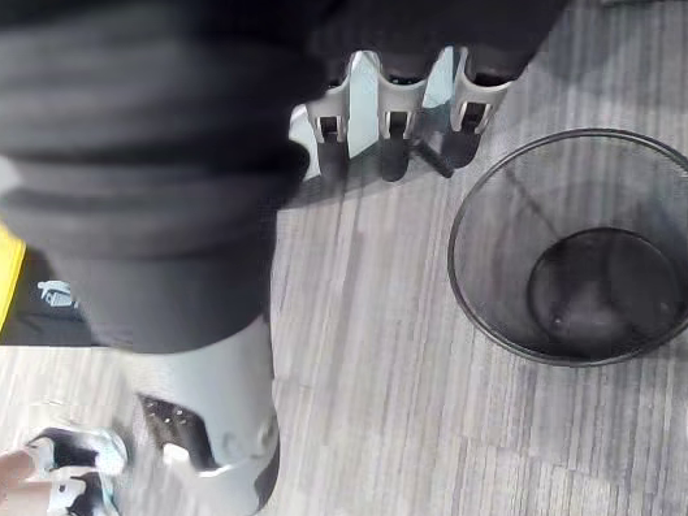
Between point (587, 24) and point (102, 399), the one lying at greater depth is point (102, 399).
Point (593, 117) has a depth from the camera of 62.3 cm.
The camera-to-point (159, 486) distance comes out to 102.1 cm.
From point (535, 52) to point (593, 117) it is 64.6 cm.
